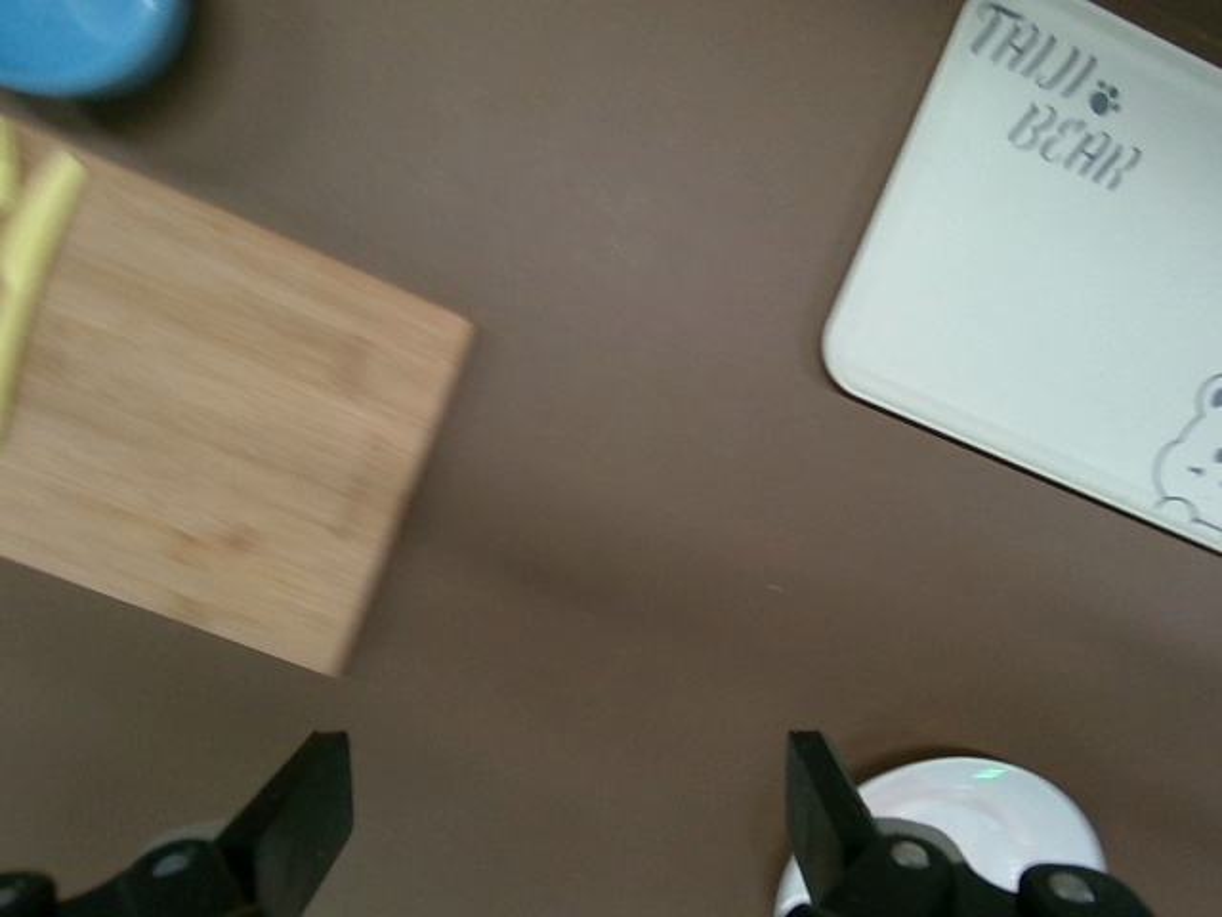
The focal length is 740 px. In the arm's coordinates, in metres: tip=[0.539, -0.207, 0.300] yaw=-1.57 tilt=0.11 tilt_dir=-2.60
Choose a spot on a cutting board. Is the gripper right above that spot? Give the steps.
Cutting board: pixel (231, 400)
Spot straight below the gripper: (572, 476)
Offset right in the image ≈ -0.197 m
Offset up in the image ≈ 0.054 m
Image right, in the arm's axes = (cos(yaw), sin(yaw)) = (cos(-1.57), sin(-1.57)) = (0.001, -1.000)
Image up, in the arm's axes = (-sin(yaw), cos(yaw)) = (1.000, 0.001)
Move = offset right × image right + offset up × image up = -0.197 × (0.001, -1.000) + 0.054 × (1.000, 0.001) = (0.054, 0.197) m
New position = tip + move = (0.539, -0.207) + (0.054, 0.197) = (0.593, -0.010) m
Length of the move = √(0.054² + 0.197²) = 0.204 m
Lined up (within 0.02 m)? 0.204 ≥ 0.02, so no
